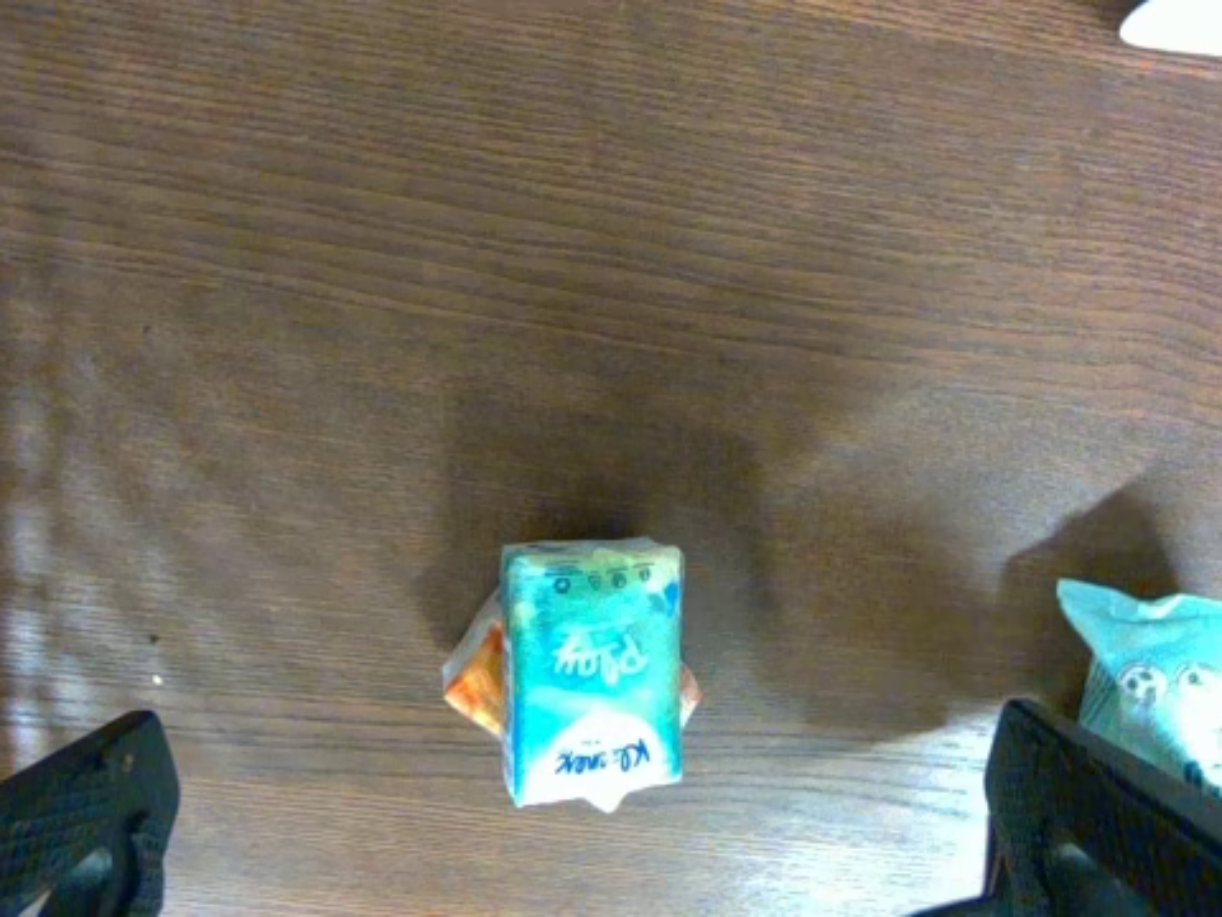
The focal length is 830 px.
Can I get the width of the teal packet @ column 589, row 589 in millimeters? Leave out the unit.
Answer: 51
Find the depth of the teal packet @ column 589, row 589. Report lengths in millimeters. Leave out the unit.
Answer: 237
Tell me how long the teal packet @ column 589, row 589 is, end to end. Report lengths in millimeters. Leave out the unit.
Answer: 79
